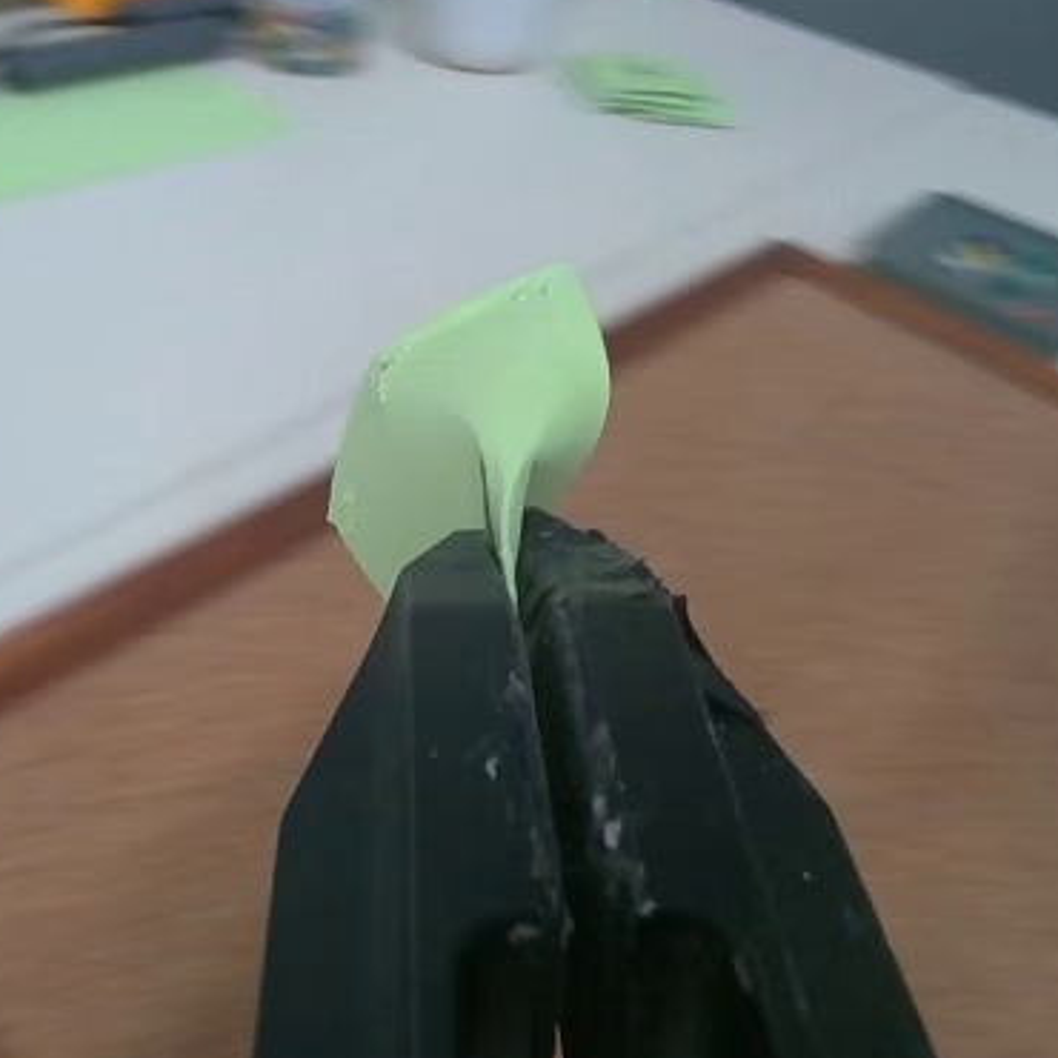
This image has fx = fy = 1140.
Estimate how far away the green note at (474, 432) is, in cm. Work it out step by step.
Physical size ≈ 2.3 cm
Edge pixels: (366, 373), (567, 483)
Apparent size = √((567 − 366)² + (483 − 373)²) = 229 px
Distance = focal length × physical size / apparent size = 1140 × 2.3 / 229 = 11.4 cm
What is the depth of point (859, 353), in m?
0.39
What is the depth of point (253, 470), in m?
0.32
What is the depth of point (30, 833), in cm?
21.6
